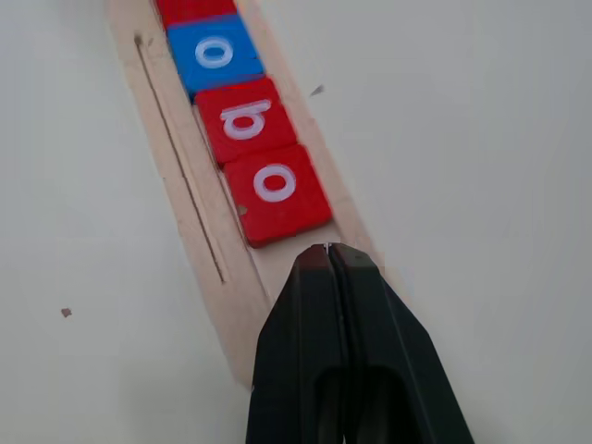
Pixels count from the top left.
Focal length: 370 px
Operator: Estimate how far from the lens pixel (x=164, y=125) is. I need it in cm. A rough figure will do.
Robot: 13 cm.
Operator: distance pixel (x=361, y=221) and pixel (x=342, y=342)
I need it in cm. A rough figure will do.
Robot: 8 cm.
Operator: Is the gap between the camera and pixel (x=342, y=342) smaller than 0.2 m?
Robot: Yes.
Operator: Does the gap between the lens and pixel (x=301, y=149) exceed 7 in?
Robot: No.
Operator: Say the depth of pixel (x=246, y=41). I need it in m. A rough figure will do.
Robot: 0.14 m.
